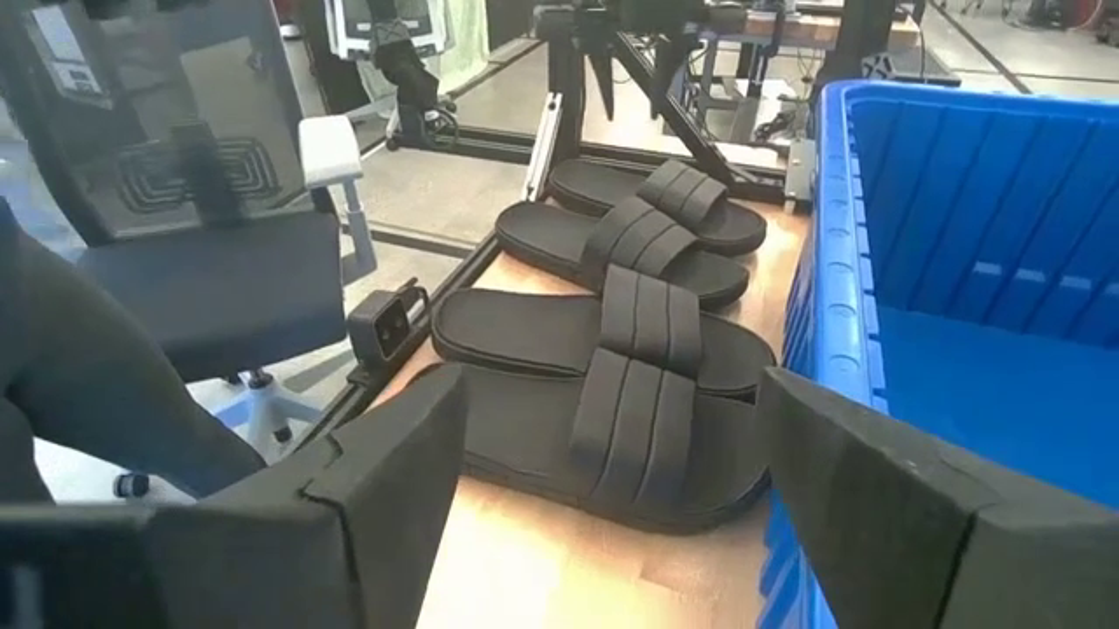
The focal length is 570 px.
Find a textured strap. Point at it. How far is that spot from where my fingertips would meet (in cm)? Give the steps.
Where the fingertips would meet: at (612, 408), depth ~ 10.9 cm
Textured strap: at (677, 189), depth ~ 61.6 cm
Ahead = object depth - fingertip depth = 61.6 - 10.9 = 50.7 cm
Right of the fingertips ~ 12.0 cm
Down from the fingertips ~ -15.2 cm
Distance = sqrt(ahead**2 + right**2 + down**2) = sqrt(50.7**2 + 12.0**2 + (-15.2)**2) = 54.3 cm
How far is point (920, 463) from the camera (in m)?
0.07
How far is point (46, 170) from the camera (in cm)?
107.7
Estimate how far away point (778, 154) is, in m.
0.81
